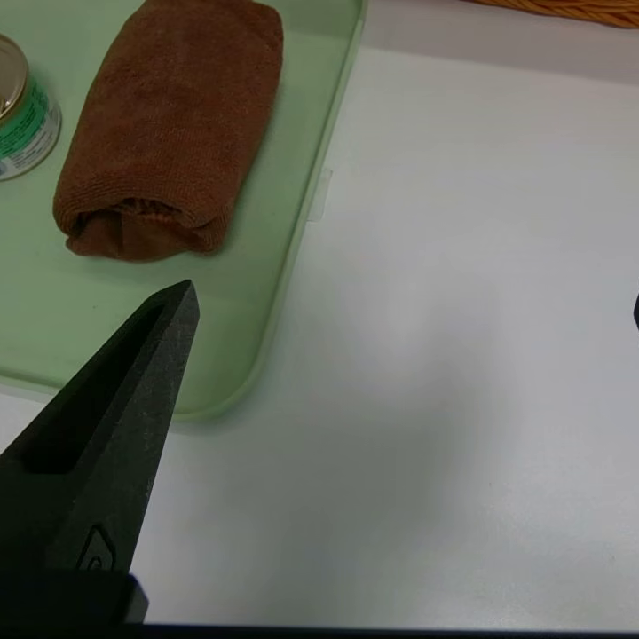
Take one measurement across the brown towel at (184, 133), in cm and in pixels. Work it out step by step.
Actual size ≈ 7.4 cm
Opposite edges: (86, 99), (253, 158)
Apparent size = √((253 − 86)² + (158 − 99)²) = 177 px
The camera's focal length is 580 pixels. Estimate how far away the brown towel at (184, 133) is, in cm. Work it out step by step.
Distance = focal length × actual size ÷ apparent size = 580 × 7.4 ÷ 177 = 24.2 cm
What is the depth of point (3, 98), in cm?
26.7
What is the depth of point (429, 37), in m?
0.320
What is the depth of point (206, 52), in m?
0.243
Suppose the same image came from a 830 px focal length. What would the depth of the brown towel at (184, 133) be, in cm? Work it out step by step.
Distance = focal length × actual size ÷ apparent size = 830 × 7.4 ÷ 177 = 34.7 cm
